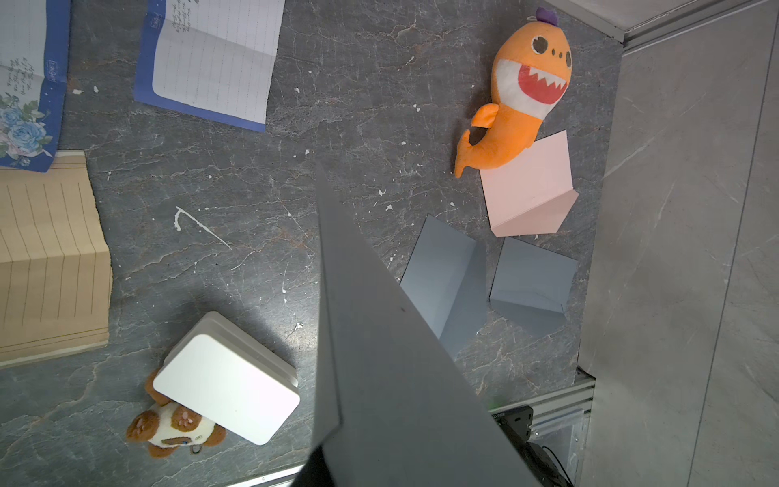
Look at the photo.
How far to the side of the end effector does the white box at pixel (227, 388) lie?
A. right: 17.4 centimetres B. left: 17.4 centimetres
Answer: B. left: 17.4 centimetres
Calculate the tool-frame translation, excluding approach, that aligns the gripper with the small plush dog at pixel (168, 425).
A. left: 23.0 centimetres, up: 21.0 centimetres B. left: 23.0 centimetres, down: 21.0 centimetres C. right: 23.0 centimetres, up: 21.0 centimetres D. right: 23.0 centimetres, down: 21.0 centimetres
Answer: B. left: 23.0 centimetres, down: 21.0 centimetres
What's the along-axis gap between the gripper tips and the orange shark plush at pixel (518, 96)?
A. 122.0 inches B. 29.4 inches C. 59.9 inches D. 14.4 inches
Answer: D. 14.4 inches
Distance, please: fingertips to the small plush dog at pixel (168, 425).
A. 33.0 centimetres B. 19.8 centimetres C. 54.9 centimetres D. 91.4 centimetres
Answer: A. 33.0 centimetres
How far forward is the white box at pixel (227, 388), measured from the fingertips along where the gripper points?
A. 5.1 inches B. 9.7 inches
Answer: A. 5.1 inches
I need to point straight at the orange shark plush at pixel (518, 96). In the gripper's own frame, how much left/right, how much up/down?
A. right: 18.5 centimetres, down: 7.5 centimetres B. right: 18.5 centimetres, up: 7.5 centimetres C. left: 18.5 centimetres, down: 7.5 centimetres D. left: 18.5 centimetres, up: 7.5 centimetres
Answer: B. right: 18.5 centimetres, up: 7.5 centimetres
